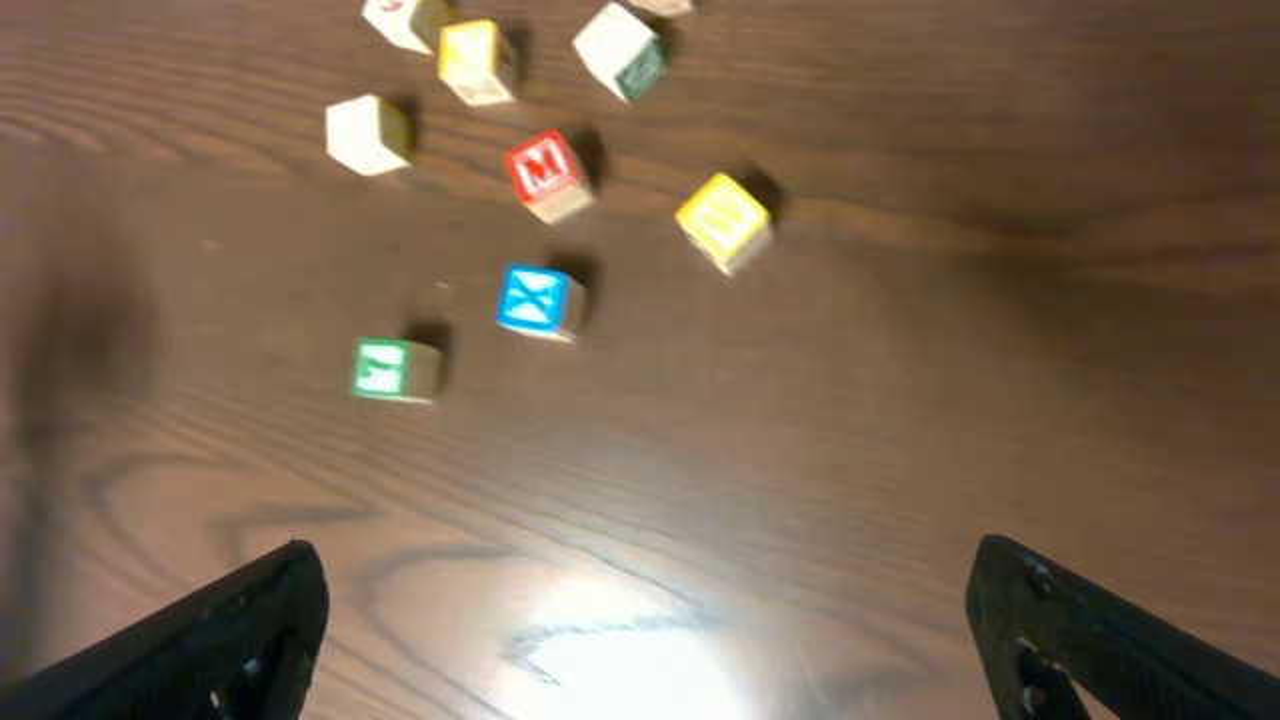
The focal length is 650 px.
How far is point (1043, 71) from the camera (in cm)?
29.2
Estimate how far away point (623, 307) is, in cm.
33.0
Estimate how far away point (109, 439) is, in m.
0.409
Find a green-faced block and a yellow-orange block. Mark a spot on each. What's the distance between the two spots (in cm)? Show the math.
Green-faced block: at (397, 363), depth ≈ 32.5 cm
Yellow-orange block: at (723, 219), depth ≈ 29.1 cm
Difference across the image ≈ 17.1 cm
Depth difference = 32.5 - 29.1 = 3.4 cm
Total distance = √(difference across the image² + depth difference²) = √(17.1² + 3.4²) = 17.4 cm
